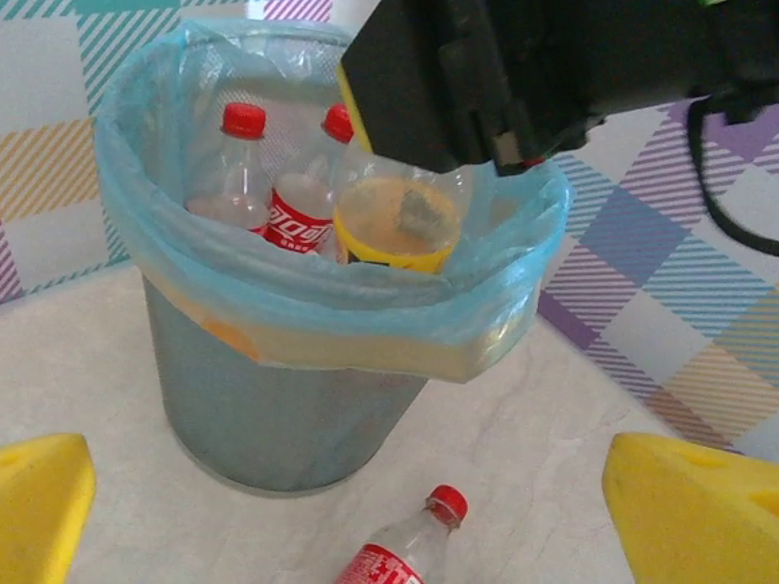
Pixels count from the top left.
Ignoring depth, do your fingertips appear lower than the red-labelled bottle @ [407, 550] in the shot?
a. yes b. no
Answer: b.
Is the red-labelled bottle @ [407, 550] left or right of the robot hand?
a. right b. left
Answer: a.
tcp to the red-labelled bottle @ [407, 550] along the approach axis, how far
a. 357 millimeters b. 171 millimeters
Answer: b.
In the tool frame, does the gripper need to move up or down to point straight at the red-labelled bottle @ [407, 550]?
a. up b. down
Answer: b.
